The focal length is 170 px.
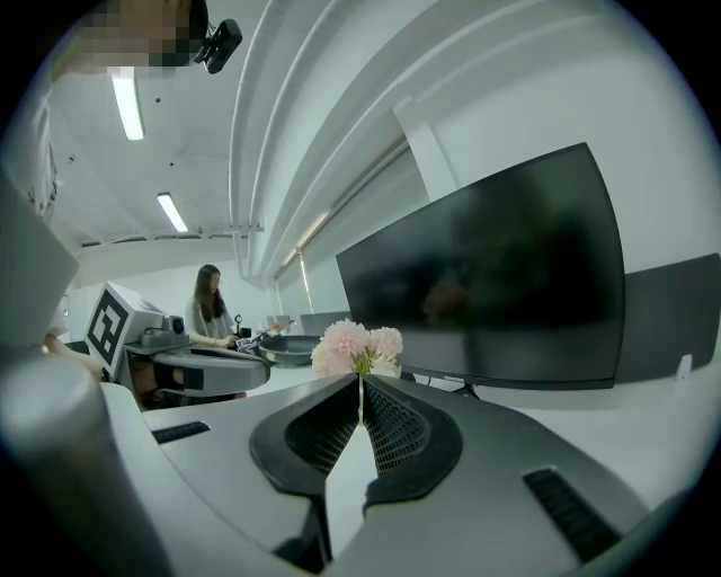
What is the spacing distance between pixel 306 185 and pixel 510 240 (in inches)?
53.37

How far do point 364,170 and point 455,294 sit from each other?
94.8 centimetres

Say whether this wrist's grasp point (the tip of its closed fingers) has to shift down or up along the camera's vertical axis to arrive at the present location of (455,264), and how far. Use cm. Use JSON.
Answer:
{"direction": "up", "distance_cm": 9.4}

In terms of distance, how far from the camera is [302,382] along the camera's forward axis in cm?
64.1

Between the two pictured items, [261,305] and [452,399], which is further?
[261,305]

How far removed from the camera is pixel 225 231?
137.5cm

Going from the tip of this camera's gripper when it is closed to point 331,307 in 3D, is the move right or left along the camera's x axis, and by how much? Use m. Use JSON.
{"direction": "left", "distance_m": 0.262}

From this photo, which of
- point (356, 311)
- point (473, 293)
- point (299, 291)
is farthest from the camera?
point (299, 291)

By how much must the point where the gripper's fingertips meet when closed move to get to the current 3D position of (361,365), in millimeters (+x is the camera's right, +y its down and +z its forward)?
(6, 44, 95)

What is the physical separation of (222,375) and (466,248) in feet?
1.13

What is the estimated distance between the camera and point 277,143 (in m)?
0.73

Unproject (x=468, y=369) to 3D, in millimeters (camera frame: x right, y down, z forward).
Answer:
(208, 158, 284)

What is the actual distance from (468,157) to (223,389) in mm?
664

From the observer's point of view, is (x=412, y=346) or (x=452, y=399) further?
(x=412, y=346)

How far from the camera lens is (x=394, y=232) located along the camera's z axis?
1.131ft

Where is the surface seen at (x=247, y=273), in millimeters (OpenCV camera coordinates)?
(-2410, -319, 3181)

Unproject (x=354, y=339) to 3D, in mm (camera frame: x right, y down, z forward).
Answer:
(-10, 65, 210)

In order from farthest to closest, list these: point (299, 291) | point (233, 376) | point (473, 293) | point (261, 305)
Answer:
point (261, 305) > point (299, 291) > point (473, 293) > point (233, 376)

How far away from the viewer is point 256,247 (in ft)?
7.12

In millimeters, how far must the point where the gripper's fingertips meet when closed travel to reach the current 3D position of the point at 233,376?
103

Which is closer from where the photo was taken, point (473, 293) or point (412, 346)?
point (473, 293)

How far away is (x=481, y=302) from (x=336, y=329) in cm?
23.5

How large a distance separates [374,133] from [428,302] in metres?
0.81

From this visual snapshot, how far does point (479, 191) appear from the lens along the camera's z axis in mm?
208

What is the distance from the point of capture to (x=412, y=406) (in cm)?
6.7

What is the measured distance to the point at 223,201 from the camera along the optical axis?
207.8 centimetres

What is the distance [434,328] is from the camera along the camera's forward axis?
12.87 inches
